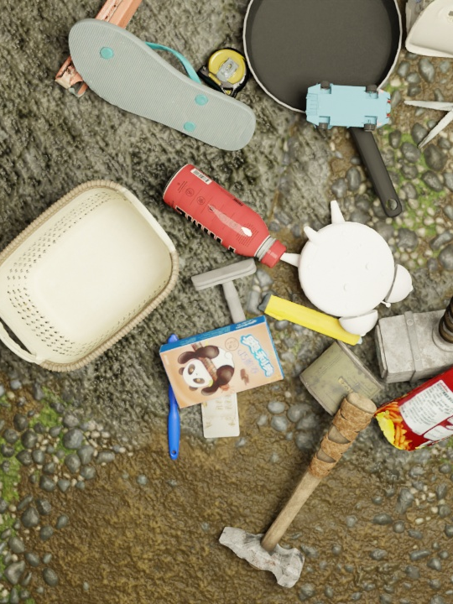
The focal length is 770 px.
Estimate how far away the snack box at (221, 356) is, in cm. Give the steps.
Opposite edges: (167, 377), (274, 347)
Real size across the line of sight ≈ 15.2 cm
Size in pixels = √((274 - 167)² + (377 - 347)²) = 111 px
Distance = focal length · real size / size in pixels = 770 · 15.2 / 111 = 105.4 cm
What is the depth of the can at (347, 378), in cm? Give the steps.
Opposite edges: (327, 348), (375, 400)
Real size across the line of sight ≈ 9.6 cm
Size in pixels = √((375 - 327)² + (400 - 348)²) = 71 px
Distance = focal length · real size / size in pixels = 770 · 9.6 / 71 = 104.1 cm
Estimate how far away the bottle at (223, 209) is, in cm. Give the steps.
Opposite edges: (171, 178), (281, 259)
Real size across the line of sight ≈ 18.2 cm
Size in pixels = √((281 - 171)² + (259 - 178)²) = 137 px
Distance = focal length · real size / size in pixels = 770 · 18.2 / 137 = 102.3 cm
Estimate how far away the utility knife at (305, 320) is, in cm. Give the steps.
Opposite edges: (261, 302), (360, 337)
Real size across the line of sight ≈ 14.6 cm
Size in pixels = √((360 - 261)² + (337 - 302)²) = 105 px
Distance = focal length · real size / size in pixels = 770 · 14.6 / 105 = 107.1 cm
